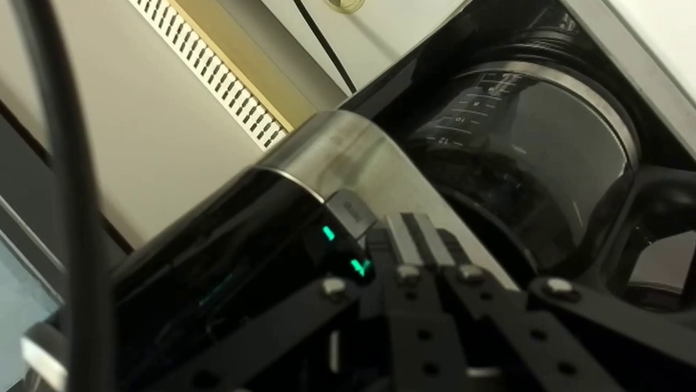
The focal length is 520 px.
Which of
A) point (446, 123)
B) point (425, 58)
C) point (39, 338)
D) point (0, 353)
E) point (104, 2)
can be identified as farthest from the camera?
point (104, 2)

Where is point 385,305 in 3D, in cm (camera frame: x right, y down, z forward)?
(0.8, 2.4, 11.7)

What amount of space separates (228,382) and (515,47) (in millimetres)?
300

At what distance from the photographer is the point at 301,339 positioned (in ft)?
0.33

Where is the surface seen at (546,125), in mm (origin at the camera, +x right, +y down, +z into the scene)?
(104, -37, 282)

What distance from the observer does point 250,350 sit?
9.8cm

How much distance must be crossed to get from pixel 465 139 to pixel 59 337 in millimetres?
206

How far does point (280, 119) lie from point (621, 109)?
0.37 meters

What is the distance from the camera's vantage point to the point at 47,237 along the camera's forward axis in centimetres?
48.0

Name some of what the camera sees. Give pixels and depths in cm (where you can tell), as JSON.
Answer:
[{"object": "grey button", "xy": [352, 213], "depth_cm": 17.0}, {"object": "silver band", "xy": [348, 151]}]

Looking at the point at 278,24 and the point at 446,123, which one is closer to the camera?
the point at 446,123

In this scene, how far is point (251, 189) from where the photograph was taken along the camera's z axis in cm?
17.1

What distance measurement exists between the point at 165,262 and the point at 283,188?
0.04 m

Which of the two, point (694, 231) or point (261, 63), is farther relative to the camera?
point (261, 63)

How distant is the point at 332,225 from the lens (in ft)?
0.54

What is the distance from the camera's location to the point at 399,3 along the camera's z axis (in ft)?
1.88

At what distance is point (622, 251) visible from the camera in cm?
28.5

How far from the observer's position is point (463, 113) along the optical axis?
0.29m
